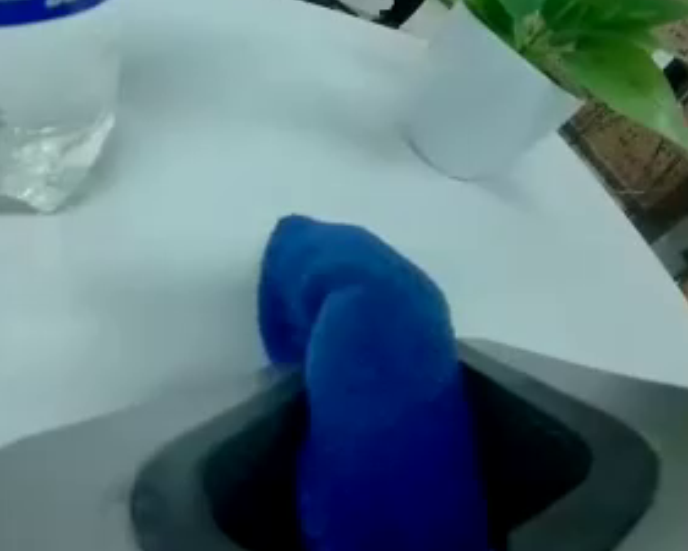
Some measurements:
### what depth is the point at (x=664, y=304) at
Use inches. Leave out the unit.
11.3

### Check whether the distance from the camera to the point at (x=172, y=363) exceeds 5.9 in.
No

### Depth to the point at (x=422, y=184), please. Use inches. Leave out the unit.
7.7

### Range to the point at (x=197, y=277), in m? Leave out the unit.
0.116

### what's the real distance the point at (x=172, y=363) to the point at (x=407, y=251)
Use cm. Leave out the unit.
10.4

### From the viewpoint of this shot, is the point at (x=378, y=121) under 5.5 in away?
No

